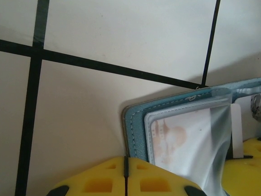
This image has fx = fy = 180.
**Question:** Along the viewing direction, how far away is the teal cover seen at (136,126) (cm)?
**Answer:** 9.0 centimetres.

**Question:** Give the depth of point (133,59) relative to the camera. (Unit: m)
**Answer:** 0.090 metres.

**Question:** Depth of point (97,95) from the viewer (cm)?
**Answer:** 8.2 centimetres.

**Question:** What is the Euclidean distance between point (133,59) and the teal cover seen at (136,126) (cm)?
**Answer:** 3.4 centimetres.

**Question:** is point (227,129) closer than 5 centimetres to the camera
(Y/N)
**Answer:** N.

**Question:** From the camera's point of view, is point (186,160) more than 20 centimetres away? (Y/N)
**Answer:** N.

